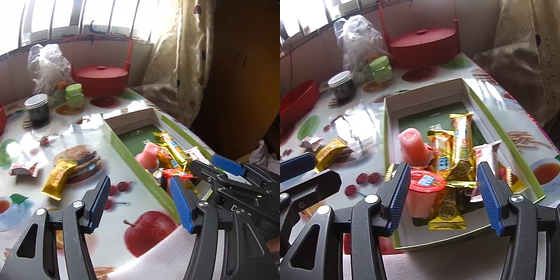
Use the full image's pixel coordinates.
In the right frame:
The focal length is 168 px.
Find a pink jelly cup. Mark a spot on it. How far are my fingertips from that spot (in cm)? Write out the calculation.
Where the fingertips would meet: pixel (443, 168), depth ≈ 12.9 cm
Pink jelly cup: pixel (413, 147), depth ≈ 19.7 cm
Forward = object depth − fingertip depth = 19.7 − 12.9 = 6.8 cm
Right of the fingertips ≈ -3.6 cm
Down from the fingertips ≈ -0.7 cm
Straight-line distance = √(forward² + right² + down²) = √(6.8² + (-3.6)² + (-0.7)²) = 7.7 cm
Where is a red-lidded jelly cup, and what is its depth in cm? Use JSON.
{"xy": [425, 183], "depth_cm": 15.2}
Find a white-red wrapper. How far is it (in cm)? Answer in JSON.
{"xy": [487, 155], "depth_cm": 16.5}
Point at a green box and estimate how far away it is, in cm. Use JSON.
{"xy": [494, 124], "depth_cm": 21.4}
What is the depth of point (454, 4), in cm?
55.1
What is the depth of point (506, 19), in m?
0.562
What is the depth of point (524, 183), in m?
0.159
